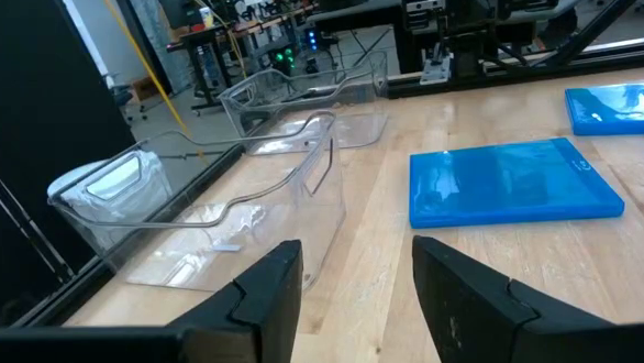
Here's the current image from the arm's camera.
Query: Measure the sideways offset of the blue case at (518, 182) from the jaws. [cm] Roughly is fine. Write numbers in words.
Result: right eighteen centimetres
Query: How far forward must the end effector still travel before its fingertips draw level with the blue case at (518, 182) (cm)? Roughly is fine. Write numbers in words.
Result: twenty-three centimetres
